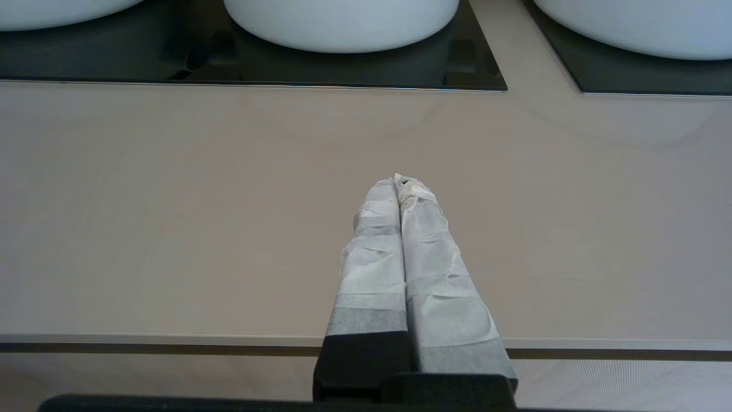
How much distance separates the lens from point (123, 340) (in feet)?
0.729

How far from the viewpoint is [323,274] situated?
0.252 meters

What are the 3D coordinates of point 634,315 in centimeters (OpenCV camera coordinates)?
(17.6, 7.1, 24.0)

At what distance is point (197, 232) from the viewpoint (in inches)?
10.64

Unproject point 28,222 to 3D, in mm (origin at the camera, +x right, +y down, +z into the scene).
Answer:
(-254, 11, 272)

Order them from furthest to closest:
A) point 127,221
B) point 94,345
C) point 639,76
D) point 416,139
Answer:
point 639,76 → point 416,139 → point 127,221 → point 94,345

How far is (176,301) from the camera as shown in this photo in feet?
0.778

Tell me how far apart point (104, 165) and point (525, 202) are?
35.3 cm

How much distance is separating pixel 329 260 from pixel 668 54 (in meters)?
0.456

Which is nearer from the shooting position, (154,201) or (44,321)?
(44,321)

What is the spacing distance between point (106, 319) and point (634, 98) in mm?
511

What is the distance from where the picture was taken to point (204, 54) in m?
0.416

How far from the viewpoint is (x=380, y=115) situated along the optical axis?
0.358 meters

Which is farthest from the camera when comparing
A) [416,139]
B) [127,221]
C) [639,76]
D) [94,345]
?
[639,76]

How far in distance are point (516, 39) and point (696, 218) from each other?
0.289 metres

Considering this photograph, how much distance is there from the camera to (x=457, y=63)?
0.419 metres

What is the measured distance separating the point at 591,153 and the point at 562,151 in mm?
27

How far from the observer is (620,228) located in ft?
0.930

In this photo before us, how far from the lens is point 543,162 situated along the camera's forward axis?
0.325 m

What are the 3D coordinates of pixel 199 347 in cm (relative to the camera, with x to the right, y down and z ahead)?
(-10.3, 8.5, 22.2)

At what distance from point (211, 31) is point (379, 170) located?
0.307m

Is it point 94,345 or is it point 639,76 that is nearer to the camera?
point 94,345

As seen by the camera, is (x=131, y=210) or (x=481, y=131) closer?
(x=131, y=210)
